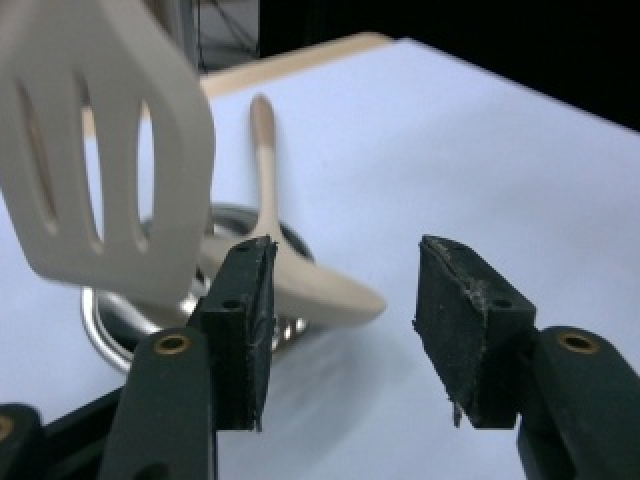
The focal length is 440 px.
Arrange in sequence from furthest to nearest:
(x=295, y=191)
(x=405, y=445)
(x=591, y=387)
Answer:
1. (x=295, y=191)
2. (x=405, y=445)
3. (x=591, y=387)

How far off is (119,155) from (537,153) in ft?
1.35

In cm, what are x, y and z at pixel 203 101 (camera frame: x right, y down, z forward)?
(-3.5, -4.2, 13.0)

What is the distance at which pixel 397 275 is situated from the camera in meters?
0.30

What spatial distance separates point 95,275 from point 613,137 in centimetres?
52.0

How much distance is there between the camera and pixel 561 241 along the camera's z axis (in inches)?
13.49

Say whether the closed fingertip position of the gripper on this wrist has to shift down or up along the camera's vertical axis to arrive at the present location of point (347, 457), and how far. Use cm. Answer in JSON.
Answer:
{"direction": "down", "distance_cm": 9.9}

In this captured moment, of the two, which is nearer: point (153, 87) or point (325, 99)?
point (153, 87)

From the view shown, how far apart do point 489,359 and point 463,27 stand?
1.35 meters

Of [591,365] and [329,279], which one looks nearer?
[591,365]

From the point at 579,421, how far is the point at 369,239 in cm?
27.3

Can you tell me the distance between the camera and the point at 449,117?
0.47 metres

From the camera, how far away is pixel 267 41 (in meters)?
1.59

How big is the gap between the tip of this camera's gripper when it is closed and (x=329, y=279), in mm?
76

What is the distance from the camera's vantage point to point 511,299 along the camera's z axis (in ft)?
0.25

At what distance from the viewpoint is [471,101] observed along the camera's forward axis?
0.51 meters

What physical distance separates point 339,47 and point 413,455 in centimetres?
56.7

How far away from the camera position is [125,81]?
125 mm

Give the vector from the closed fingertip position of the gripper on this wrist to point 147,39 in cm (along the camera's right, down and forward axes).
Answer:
(-5.7, -6.5, 0.9)

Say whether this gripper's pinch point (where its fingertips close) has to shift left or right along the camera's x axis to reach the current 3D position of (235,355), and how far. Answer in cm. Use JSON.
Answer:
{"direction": "left", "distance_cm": 2.2}

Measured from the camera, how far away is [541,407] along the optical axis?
6.6cm

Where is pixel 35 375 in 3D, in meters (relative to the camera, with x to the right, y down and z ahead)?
(-0.152, 0.072, 0.226)

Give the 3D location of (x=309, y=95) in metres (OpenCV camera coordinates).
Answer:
(-0.012, -0.161, 0.482)

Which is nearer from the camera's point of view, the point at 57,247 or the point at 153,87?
the point at 153,87

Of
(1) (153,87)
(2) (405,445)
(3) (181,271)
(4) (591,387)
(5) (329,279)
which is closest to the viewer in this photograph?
(4) (591,387)

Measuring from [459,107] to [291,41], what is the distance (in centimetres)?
124.2

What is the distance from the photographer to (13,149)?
13.9 cm
